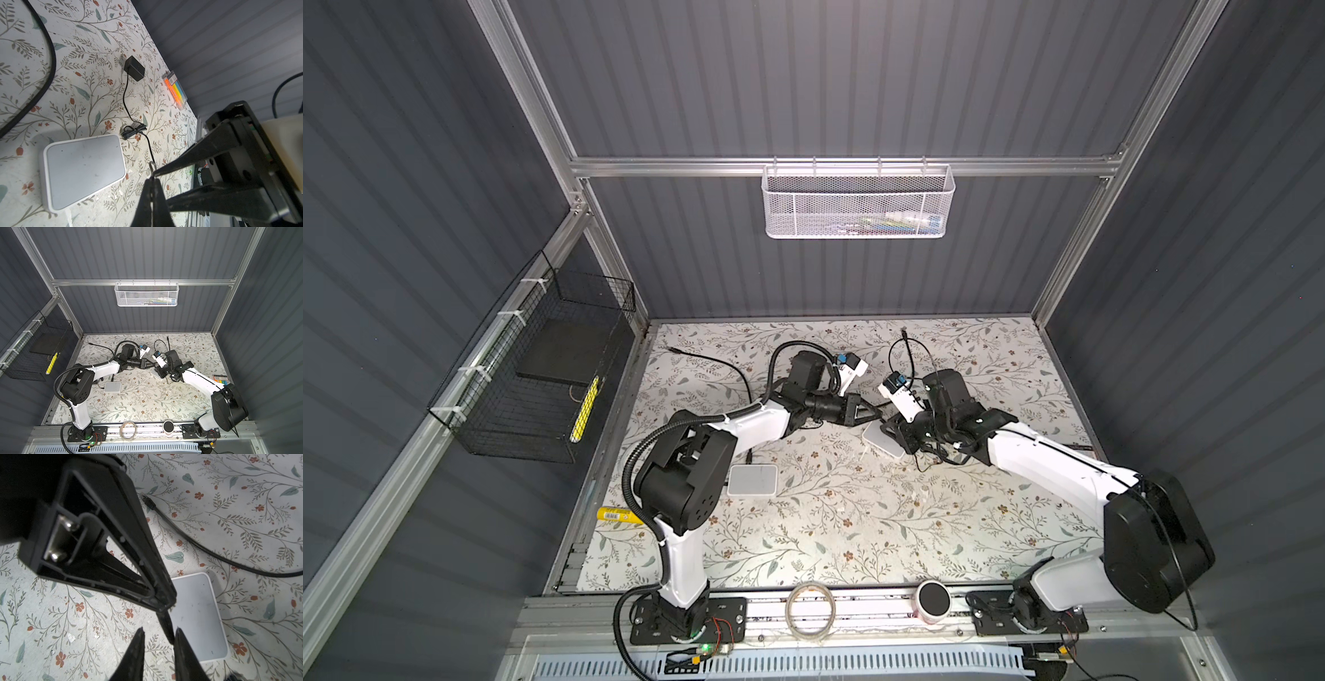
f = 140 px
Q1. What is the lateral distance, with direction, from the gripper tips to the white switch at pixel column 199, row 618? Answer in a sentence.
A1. The lateral offset of the white switch at pixel column 199, row 618 from the gripper fingertips is 55 mm right.

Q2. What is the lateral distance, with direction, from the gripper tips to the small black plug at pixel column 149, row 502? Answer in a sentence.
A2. The lateral offset of the small black plug at pixel column 149, row 502 from the gripper fingertips is 16 mm left.

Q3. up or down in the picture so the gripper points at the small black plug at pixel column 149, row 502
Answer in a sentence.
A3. Per the wrist feed, pointing the jaws at the small black plug at pixel column 149, row 502 needs a move up.

